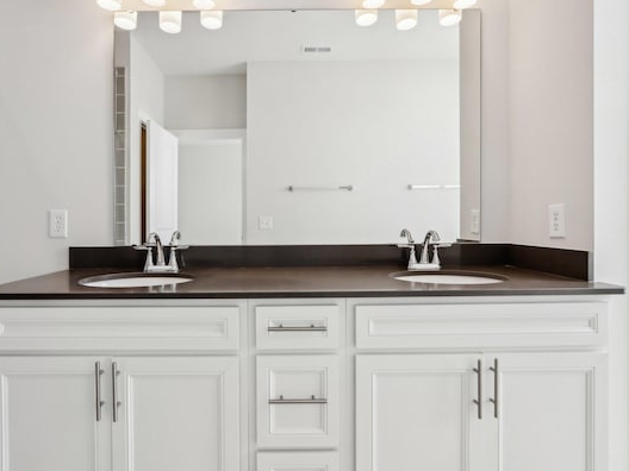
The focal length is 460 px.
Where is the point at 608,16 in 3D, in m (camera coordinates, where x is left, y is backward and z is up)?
(-0.93, -1.50, 0.70)

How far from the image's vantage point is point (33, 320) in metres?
1.29

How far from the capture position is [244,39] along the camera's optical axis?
1.94 m

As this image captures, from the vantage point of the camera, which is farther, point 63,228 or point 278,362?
point 63,228

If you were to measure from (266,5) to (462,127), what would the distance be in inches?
38.9

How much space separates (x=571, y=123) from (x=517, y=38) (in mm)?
541

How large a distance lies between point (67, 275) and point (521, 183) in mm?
1842

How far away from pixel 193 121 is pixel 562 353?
1.59 metres

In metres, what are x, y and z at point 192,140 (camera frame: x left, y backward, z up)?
(0.53, -1.94, 0.41)

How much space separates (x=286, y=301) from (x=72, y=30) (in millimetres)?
1502

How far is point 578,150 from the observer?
1573mm

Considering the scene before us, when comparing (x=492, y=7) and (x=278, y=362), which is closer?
(x=278, y=362)

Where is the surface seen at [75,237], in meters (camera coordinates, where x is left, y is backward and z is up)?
(1.01, -1.89, -0.01)

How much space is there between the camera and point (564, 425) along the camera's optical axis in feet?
4.52

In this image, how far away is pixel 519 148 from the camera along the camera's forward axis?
1.92 metres

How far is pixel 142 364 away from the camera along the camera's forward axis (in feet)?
4.28

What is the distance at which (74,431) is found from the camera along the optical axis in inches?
51.3

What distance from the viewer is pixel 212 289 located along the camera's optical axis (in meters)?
1.35

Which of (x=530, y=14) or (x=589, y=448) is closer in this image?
(x=589, y=448)

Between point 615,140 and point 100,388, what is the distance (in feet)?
5.76

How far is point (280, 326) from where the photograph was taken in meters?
1.33
